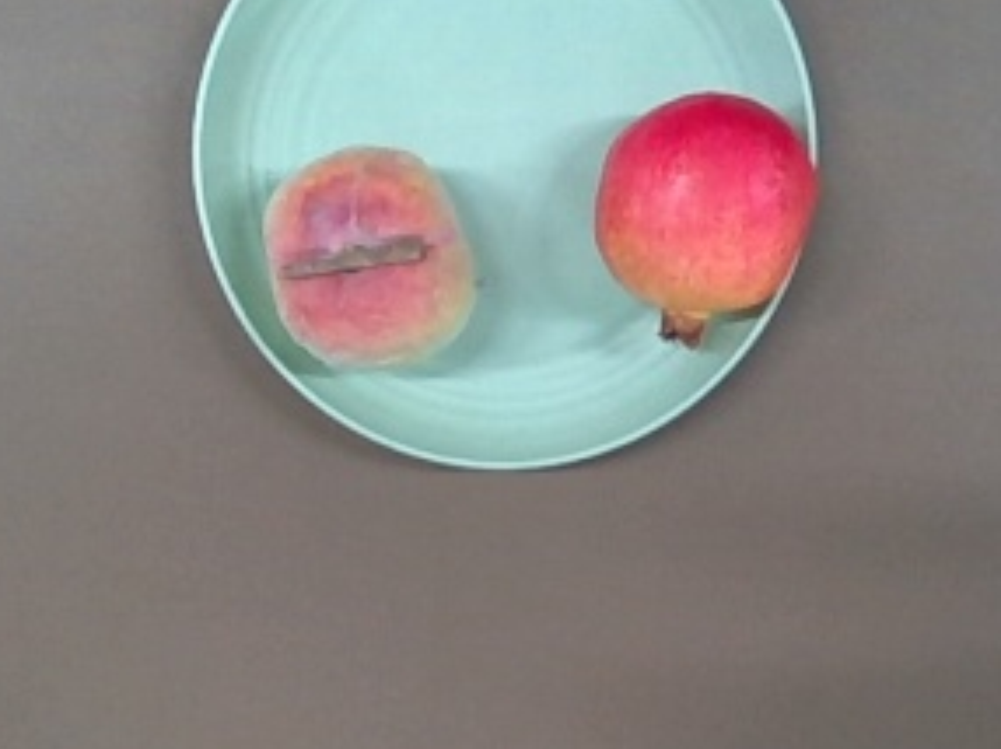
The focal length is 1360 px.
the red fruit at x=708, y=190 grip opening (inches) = 3.0
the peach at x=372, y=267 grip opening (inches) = 2.5
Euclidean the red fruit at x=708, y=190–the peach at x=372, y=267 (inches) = 4.5
